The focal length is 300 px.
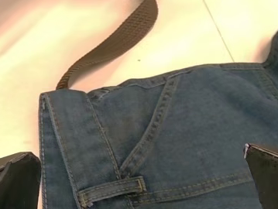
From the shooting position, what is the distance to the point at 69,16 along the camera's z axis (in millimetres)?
409

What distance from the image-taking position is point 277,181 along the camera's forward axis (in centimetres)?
8.3

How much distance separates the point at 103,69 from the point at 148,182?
0.15m

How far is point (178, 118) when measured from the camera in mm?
305

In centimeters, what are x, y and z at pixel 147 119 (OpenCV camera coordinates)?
(0.8, 1.5, 30.0)

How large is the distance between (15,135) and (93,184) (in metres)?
0.10

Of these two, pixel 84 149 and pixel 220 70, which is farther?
pixel 220 70

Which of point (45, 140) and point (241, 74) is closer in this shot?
point (45, 140)

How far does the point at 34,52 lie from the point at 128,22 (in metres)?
0.12

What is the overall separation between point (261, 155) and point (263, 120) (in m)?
0.24

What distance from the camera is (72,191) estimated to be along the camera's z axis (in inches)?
9.41

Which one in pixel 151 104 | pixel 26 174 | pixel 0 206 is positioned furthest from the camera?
pixel 151 104

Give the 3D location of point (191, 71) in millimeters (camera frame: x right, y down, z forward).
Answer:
(58, -37, 354)

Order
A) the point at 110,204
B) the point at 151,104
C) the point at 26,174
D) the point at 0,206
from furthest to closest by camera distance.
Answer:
1. the point at 151,104
2. the point at 110,204
3. the point at 26,174
4. the point at 0,206

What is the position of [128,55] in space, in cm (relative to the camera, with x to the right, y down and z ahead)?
(-1.3, -5.8, 37.1)

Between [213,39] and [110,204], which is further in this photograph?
[213,39]

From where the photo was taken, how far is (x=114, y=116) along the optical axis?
0.970 feet

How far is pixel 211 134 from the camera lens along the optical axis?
11.68 inches

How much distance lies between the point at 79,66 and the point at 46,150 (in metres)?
0.11

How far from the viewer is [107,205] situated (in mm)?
231

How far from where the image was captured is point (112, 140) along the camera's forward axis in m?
0.28

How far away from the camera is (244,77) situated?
359 mm

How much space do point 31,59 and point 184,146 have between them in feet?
0.66
